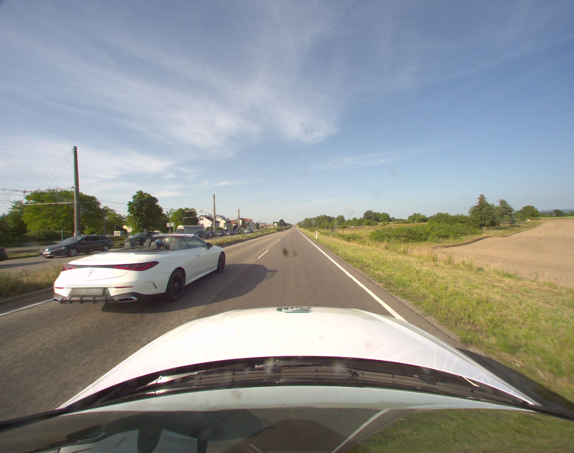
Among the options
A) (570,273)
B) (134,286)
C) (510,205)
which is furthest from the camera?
(510,205)

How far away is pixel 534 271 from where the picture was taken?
9516mm

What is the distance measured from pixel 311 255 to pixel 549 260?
13.9 meters

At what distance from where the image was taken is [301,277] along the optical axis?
6.78 metres

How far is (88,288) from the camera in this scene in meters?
2.89

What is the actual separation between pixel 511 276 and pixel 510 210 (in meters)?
89.7

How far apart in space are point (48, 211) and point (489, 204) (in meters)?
94.9

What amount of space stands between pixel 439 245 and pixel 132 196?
38.2 meters

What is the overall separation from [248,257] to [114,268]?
8628 mm

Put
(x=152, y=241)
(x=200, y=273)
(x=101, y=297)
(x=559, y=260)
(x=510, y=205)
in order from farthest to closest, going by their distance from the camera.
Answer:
(x=510, y=205) → (x=559, y=260) → (x=200, y=273) → (x=152, y=241) → (x=101, y=297)

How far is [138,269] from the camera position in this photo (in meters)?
3.55

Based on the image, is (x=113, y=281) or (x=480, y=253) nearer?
(x=113, y=281)

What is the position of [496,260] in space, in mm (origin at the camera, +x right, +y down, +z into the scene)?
(12447, 2085, 13034)

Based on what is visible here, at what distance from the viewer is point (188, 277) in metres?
5.16

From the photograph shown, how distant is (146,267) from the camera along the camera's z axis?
3.75m

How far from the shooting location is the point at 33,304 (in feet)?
8.31

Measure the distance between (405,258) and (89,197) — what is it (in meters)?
53.9

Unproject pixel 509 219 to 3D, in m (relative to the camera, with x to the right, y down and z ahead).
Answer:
(58.28, -1.48, 57.20)

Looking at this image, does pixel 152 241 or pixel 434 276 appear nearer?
pixel 152 241

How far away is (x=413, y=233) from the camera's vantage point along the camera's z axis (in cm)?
2421

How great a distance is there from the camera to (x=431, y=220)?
42951 millimetres

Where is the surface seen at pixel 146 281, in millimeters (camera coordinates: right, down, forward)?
(-2424, 924, 3598)

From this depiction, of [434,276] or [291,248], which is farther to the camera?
[291,248]
